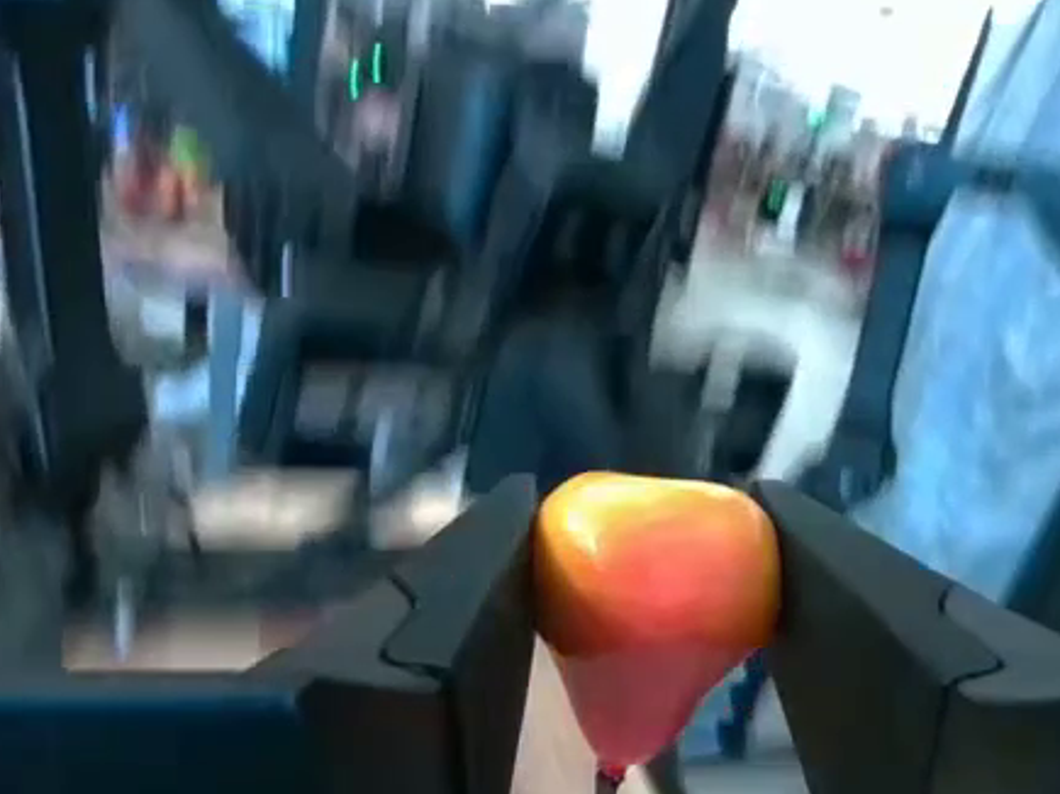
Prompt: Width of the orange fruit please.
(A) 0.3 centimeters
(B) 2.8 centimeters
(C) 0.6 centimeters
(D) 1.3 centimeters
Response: B

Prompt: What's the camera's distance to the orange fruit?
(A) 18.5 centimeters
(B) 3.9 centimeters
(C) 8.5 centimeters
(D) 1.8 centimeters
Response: C

